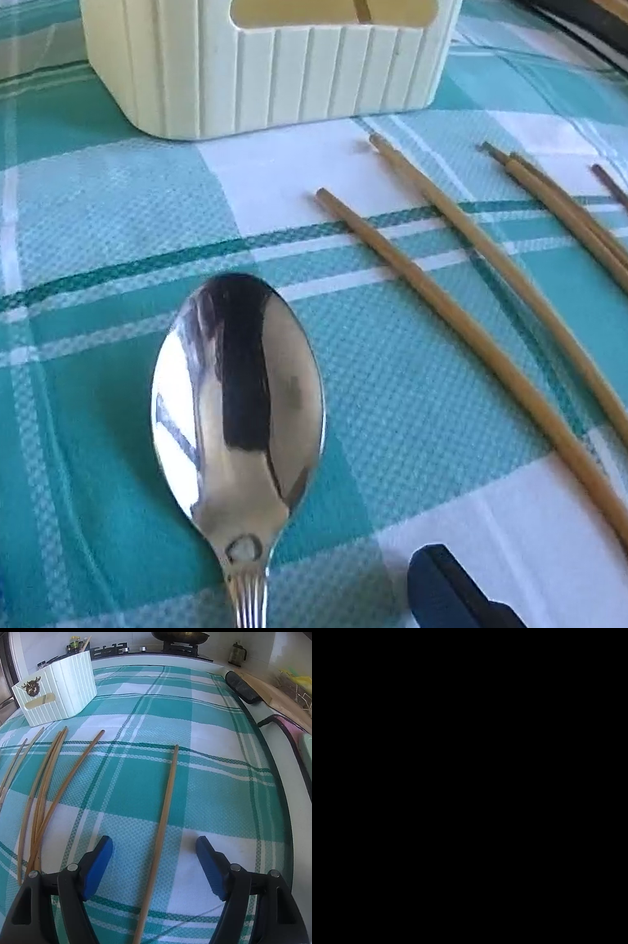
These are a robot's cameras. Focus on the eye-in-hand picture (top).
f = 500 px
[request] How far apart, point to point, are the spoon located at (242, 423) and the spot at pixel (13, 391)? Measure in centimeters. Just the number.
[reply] 6.3
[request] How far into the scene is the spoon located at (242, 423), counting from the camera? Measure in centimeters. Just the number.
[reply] 11.1
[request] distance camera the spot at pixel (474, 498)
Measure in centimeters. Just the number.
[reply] 12.4
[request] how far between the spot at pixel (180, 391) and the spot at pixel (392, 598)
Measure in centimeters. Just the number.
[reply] 7.0
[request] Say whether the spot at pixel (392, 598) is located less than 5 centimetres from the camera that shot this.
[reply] no
